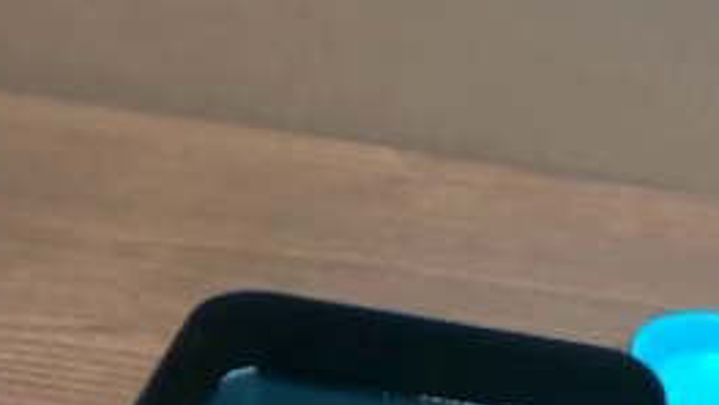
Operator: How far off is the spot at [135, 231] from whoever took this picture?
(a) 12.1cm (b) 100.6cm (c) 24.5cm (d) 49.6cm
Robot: d
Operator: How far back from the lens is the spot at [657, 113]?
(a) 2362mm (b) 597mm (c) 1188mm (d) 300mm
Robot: b
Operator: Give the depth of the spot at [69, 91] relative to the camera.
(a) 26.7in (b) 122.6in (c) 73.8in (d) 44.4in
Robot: a
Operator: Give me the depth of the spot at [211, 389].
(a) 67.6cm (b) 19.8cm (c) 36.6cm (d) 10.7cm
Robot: c
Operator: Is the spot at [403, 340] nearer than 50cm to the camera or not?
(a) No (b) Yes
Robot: b
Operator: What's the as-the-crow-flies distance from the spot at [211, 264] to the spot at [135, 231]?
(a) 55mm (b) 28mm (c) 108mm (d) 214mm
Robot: a
